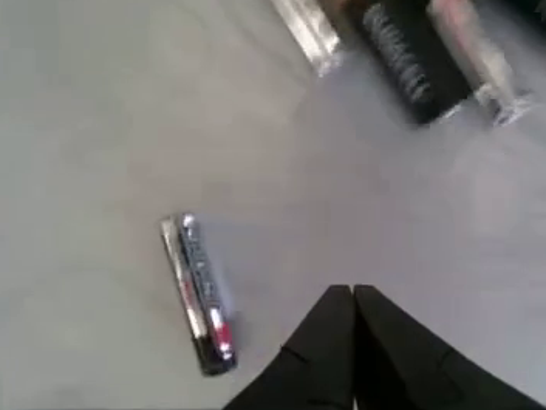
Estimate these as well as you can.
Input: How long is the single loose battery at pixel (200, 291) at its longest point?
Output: 4.5 cm
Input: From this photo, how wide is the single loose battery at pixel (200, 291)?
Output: 1.2 cm
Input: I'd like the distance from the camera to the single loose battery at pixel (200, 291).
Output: 13.7 cm
